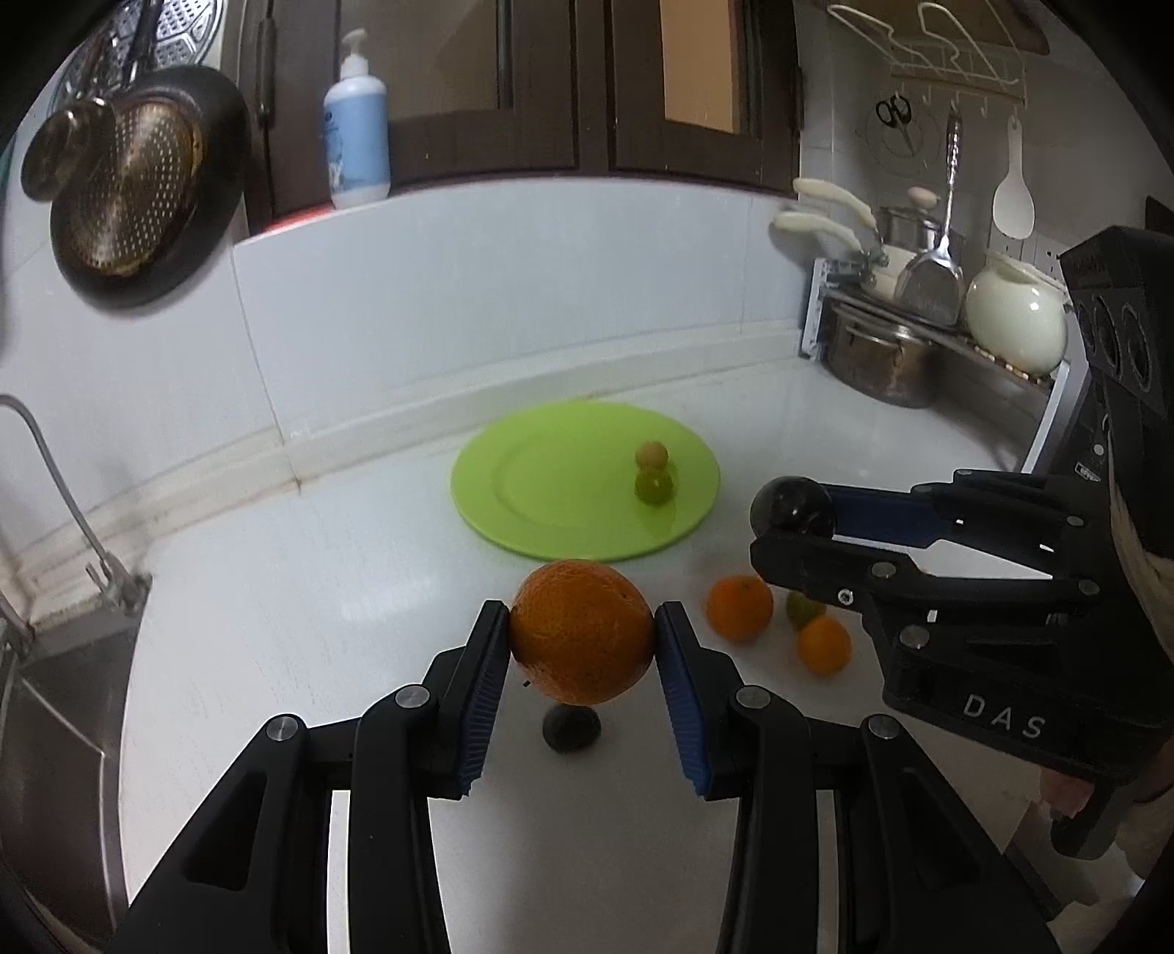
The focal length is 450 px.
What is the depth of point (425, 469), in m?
0.40
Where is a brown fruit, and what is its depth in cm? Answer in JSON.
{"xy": [580, 624], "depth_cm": 10.2}
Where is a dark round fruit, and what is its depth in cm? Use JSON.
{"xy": [797, 505], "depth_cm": 13.4}
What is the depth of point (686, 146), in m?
0.44
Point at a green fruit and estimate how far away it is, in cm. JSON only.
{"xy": [654, 485], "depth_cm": 33.3}
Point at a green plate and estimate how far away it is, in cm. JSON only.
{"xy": [544, 481], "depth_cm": 37.0}
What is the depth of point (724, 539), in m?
0.32
